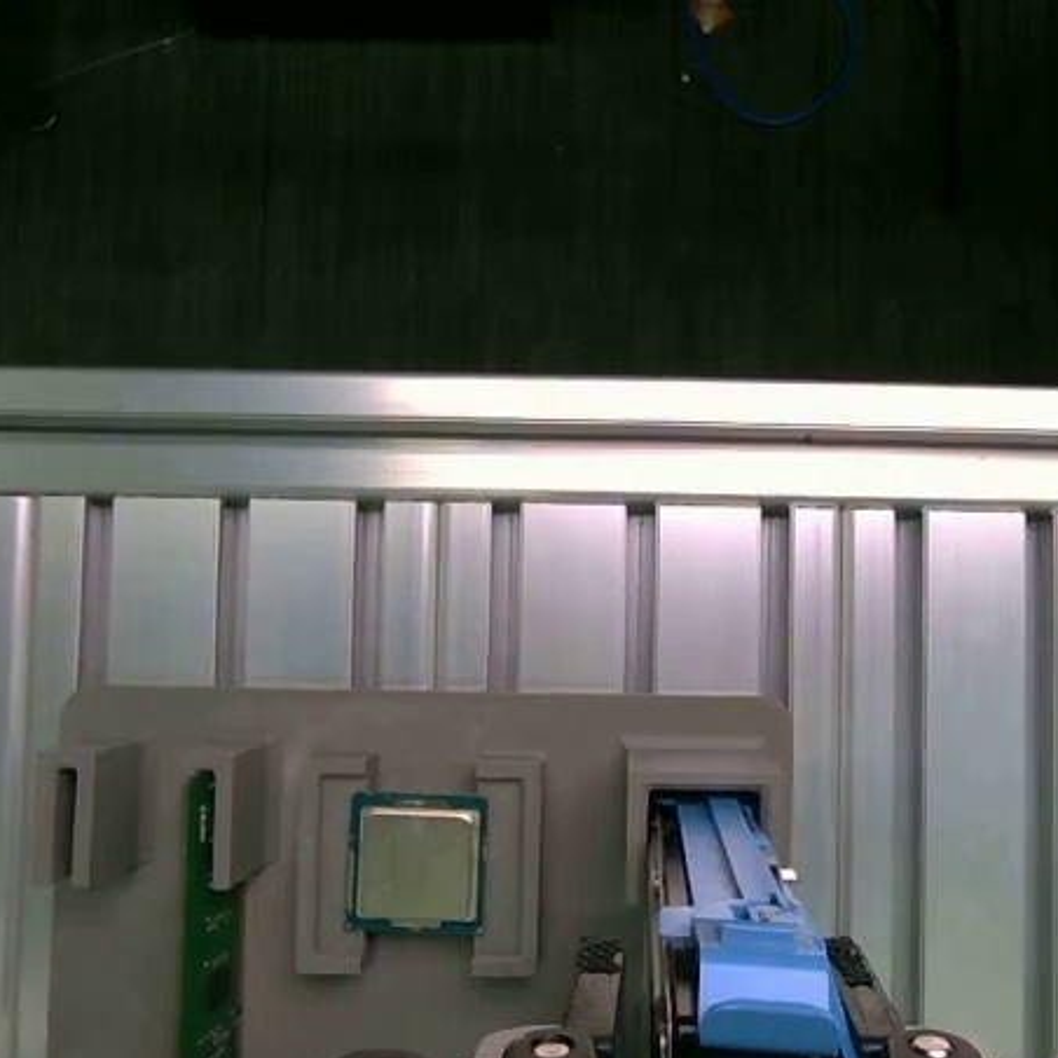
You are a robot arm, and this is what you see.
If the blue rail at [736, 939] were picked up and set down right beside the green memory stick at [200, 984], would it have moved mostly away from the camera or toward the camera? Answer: away from the camera
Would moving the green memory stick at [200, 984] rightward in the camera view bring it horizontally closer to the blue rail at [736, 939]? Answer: yes
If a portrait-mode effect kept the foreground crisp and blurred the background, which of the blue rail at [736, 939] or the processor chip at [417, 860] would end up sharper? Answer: the blue rail
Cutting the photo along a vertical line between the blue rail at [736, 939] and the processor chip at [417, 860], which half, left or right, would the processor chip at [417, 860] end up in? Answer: left
